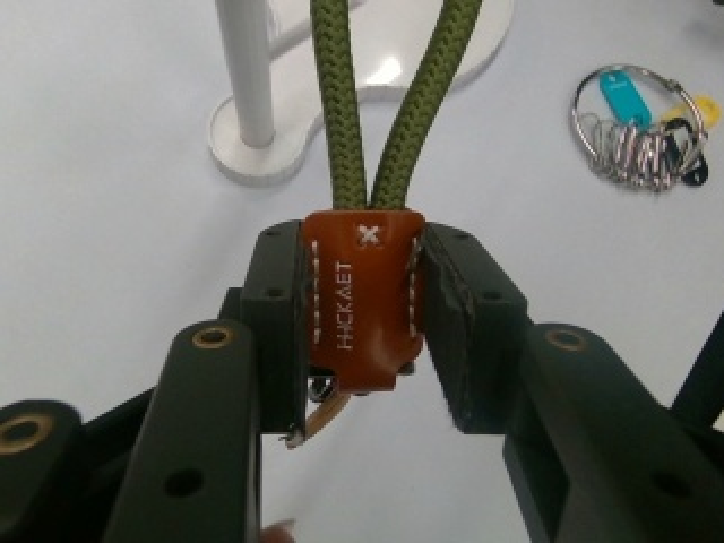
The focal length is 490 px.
I want to know how far the post at (243, 69) is from the camera.
(A) 3 inches
(B) 15 inches
(C) 8 inches
(D) 5 inches
-> C
I want to know how far pixel (492, 446) is from the camera.
(A) 23 inches
(B) 16 inches
(C) 8 inches
(D) 11 inches
-> D
I want to know how far pixel (492, 96) is from the camera.
(A) 26 inches
(B) 13 inches
-> B
I want to know how far pixel (236, 84) is from the camera.
(A) 5 inches
(B) 9 inches
-> B
I want to know how far pixel (473, 96) is from the camera.
(A) 6 inches
(B) 13 inches
(C) 9 inches
-> B
I want to know how far pixel (118, 308) is from the camera.
(A) 10 inches
(B) 15 inches
-> A
closest to cam between pixel (426, 501) and pixel (338, 161)?
(A) pixel (426, 501)
(B) pixel (338, 161)
-> B
So how far is the post at (243, 69) from pixel (473, 96)?
(A) 3 inches
(B) 7 inches
(C) 1 inch
(D) 2 inches
-> B
